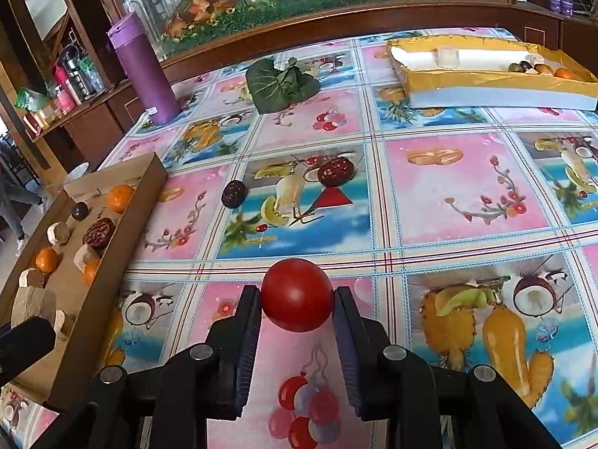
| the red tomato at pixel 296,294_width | 1.1 inches |
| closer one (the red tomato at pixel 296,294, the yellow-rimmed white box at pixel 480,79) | the red tomato |
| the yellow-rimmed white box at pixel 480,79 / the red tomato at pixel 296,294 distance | 12.1 inches |
